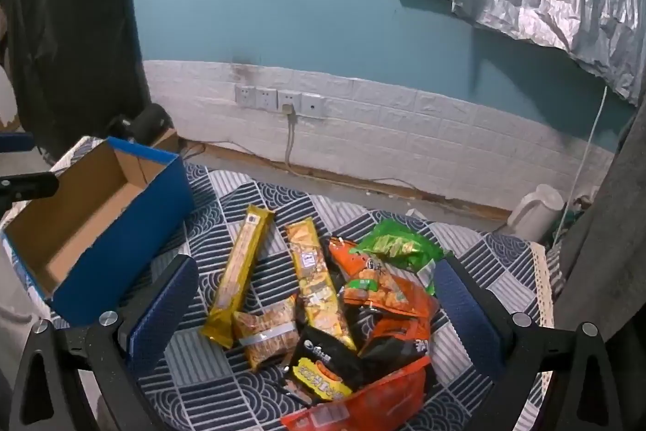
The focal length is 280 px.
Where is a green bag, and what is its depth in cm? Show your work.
Location: (398, 244)
Endpoints: (395, 265), (413, 230)
Span in pixels = sqrt((413 - 395)**2 + (265 - 230)**2) = 39 px
Actual span ~ 5.5 cm
Depth = focal length * actual span / span in pixels = 280 * 5.5 / 39 = 39.5 cm
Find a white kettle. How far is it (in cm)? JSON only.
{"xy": [535, 211], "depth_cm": 70.3}
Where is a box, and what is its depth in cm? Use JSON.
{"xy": [135, 249], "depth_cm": 34.3}
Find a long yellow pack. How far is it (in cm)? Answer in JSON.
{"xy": [239, 273], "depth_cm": 35.1}
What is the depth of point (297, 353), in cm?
25.3
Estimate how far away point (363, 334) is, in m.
0.306
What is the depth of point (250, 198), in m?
0.479
